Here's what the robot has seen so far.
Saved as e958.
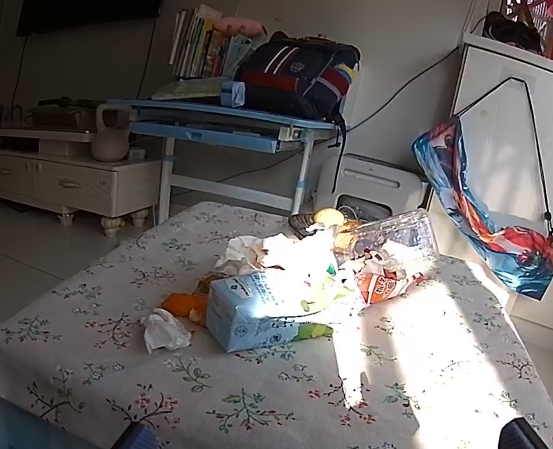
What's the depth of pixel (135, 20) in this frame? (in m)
~1.87 m
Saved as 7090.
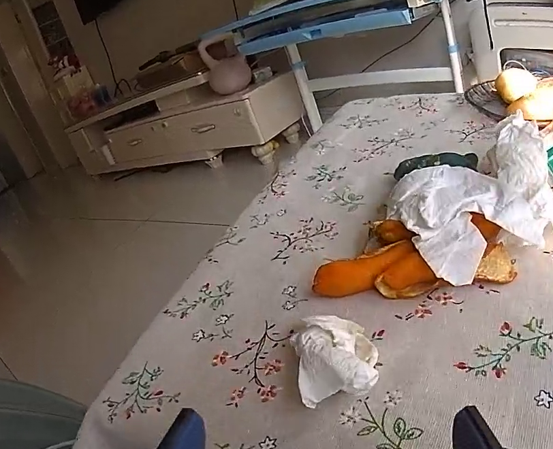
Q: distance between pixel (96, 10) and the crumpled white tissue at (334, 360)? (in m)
~2.67 m
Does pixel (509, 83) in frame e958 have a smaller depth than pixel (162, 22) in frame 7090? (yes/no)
yes
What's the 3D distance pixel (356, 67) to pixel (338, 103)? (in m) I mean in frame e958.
~0.19 m
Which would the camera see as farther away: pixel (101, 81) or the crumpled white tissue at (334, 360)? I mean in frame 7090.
pixel (101, 81)
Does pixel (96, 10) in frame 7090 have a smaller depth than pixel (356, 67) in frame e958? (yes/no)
no
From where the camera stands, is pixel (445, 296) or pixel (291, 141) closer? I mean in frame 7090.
pixel (445, 296)
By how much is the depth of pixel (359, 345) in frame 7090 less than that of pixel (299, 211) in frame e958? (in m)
1.37 m
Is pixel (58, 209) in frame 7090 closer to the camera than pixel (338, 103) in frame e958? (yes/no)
no
